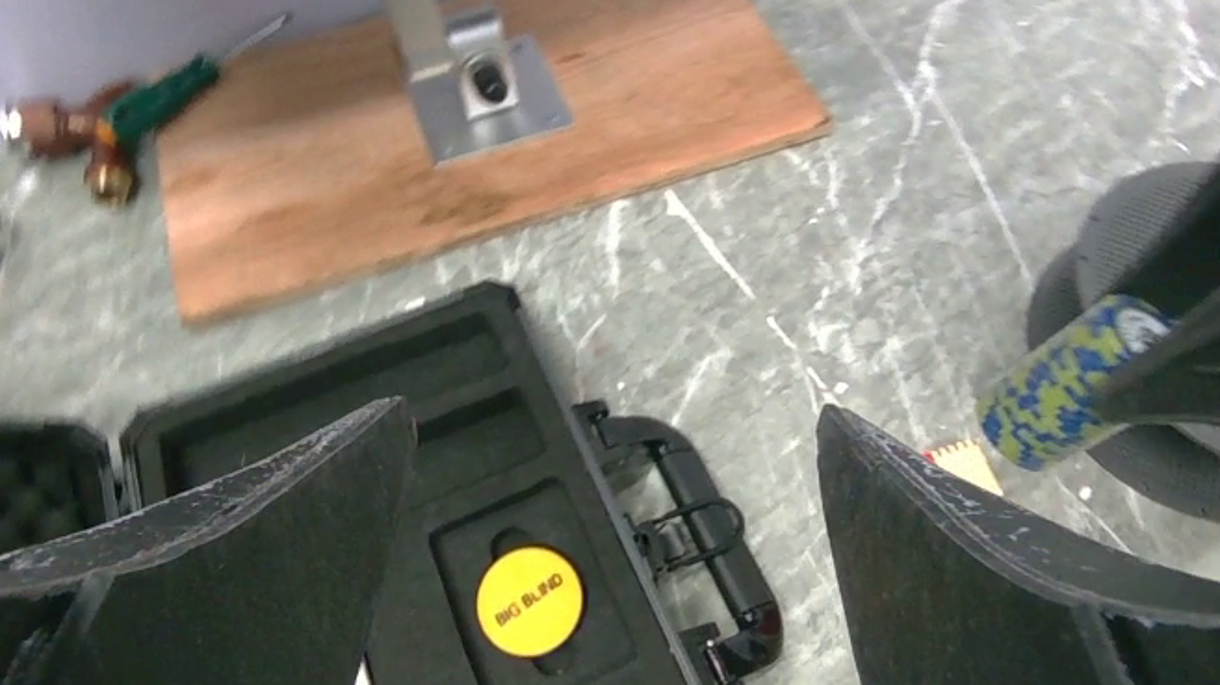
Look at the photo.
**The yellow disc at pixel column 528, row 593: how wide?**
0.049 m

